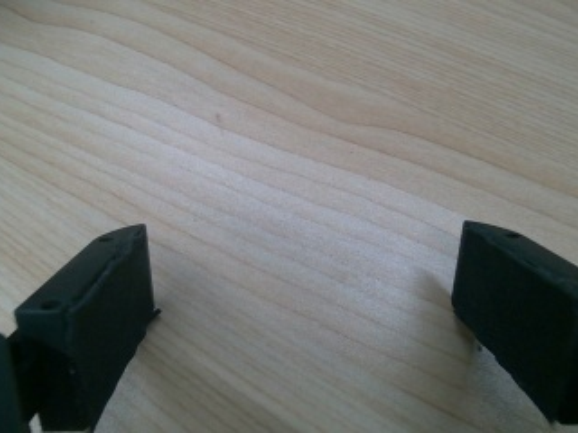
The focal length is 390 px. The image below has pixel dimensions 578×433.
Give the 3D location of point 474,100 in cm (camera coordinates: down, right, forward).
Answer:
(-4.2, 6.6, 14.3)

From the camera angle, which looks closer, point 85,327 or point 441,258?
point 85,327

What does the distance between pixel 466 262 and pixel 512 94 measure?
9.0 cm

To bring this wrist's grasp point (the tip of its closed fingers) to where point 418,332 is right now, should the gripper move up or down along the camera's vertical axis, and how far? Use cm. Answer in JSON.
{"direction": "down", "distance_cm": 2.4}

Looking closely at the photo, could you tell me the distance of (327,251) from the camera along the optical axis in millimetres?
112

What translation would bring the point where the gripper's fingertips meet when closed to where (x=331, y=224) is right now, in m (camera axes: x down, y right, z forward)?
(-0.004, 0.009, 0.003)

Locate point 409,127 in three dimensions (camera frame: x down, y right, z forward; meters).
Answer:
(-0.030, 0.041, 0.135)

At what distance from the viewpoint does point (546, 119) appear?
14.0cm

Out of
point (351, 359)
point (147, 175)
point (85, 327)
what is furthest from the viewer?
point (147, 175)

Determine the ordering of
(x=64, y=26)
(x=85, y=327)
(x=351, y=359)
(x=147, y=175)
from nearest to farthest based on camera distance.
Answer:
(x=85, y=327), (x=351, y=359), (x=147, y=175), (x=64, y=26)

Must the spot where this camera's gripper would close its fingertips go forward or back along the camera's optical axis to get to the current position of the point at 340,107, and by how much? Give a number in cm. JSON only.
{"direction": "forward", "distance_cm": 2.5}

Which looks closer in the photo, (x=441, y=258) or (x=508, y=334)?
(x=508, y=334)

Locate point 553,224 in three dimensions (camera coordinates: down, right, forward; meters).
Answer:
(0.002, 0.079, 0.120)

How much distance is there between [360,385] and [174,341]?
0.048m

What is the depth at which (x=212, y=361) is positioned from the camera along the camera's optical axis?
97 mm

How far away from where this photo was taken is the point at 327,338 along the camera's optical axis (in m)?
0.101

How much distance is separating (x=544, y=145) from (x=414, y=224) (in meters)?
0.058

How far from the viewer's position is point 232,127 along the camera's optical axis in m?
0.131

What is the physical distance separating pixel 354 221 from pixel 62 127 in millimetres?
102

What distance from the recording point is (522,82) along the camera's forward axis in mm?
148

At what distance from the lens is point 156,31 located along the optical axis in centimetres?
15.3

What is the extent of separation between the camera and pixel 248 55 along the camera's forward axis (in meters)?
0.148

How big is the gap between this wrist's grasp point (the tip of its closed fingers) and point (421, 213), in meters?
0.038

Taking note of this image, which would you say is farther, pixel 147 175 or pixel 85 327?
pixel 147 175

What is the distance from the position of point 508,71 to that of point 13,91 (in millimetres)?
182

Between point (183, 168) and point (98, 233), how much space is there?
32mm

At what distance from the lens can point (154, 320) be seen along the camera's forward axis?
0.101 m
